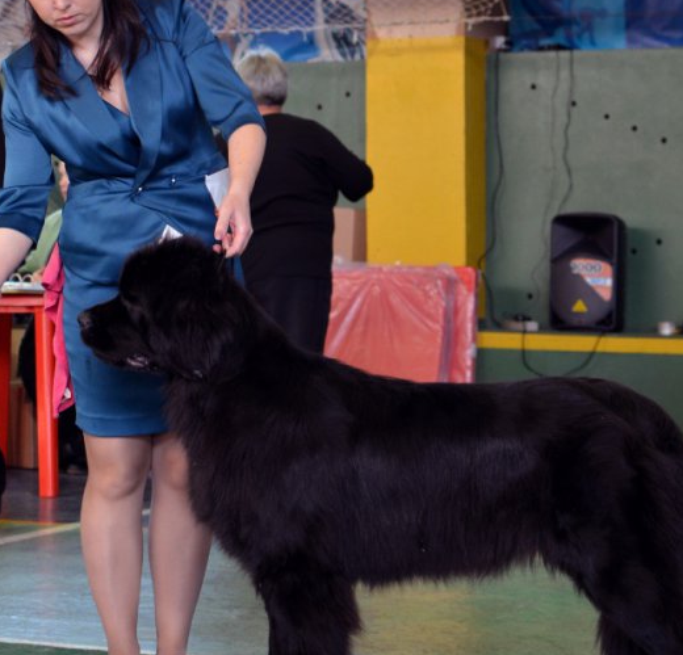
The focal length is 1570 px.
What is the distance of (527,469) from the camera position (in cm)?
313

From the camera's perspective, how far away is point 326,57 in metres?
11.9

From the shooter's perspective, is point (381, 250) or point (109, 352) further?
point (381, 250)

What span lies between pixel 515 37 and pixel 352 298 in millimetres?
2605

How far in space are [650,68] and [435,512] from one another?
7.66 m

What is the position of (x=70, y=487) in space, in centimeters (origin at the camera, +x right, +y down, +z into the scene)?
(-127, 75, 728)

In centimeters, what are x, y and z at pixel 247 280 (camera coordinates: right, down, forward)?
(-36, -18, 608)

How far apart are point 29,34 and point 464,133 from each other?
273 inches

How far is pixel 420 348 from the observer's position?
9.53 metres

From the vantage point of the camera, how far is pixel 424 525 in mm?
3175

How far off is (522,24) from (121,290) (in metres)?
8.18

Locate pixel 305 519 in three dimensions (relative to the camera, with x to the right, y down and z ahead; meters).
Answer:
(-0.07, 0.39, 3.15)

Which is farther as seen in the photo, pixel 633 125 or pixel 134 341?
pixel 633 125

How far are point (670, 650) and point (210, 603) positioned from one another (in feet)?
6.67

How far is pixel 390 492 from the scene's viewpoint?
125 inches

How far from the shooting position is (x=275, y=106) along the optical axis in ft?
20.1

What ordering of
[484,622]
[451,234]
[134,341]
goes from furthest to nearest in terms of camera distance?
1. [451,234]
2. [484,622]
3. [134,341]

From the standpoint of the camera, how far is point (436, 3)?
1023 centimetres

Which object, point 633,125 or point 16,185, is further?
point 633,125

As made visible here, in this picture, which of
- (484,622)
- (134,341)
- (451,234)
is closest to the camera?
(134,341)

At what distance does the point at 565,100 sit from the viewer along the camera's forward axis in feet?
34.4

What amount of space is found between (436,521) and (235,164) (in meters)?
0.89

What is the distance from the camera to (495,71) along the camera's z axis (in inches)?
418
